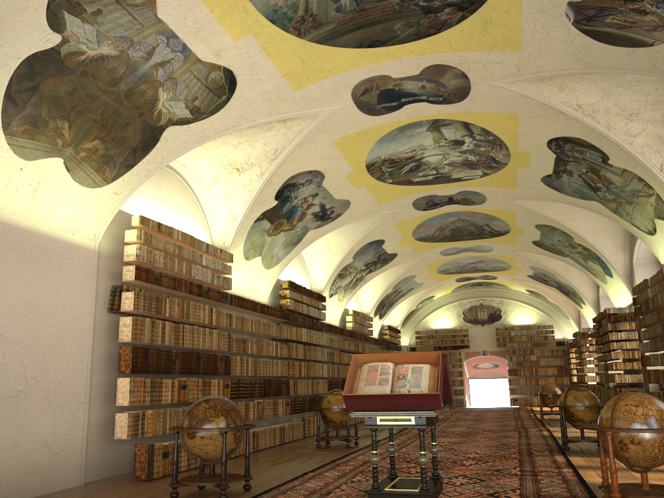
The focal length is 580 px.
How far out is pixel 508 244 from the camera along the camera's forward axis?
2491 centimetres

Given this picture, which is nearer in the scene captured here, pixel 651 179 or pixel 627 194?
pixel 651 179

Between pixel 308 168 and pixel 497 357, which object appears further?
pixel 497 357

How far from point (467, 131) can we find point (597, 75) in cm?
385

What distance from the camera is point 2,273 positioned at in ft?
28.0

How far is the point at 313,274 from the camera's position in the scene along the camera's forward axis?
2220 cm

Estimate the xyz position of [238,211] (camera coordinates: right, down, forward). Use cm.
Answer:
(-235, -93, 1459)

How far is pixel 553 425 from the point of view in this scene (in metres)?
20.3

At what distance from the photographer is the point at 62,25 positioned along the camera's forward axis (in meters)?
7.87

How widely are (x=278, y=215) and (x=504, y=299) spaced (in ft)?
82.2

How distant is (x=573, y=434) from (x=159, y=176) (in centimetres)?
1343

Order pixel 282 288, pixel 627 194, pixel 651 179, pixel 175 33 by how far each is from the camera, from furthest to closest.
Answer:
1. pixel 282 288
2. pixel 627 194
3. pixel 651 179
4. pixel 175 33

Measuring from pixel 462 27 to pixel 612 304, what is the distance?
2037cm

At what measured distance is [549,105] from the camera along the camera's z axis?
11.9 m

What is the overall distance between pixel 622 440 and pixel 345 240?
14784mm

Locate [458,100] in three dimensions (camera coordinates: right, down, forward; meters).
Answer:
(2.70, -3.17, 12.55)

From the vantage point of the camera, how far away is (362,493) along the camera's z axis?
8.30 m

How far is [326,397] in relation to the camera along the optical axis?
49.0ft

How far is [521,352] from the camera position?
35.5 meters

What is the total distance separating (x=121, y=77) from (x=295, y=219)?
818 centimetres

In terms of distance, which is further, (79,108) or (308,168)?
(308,168)

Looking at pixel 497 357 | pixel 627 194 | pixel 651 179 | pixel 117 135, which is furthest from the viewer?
pixel 497 357

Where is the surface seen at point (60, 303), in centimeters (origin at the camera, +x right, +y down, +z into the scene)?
(-448, 90, 959)
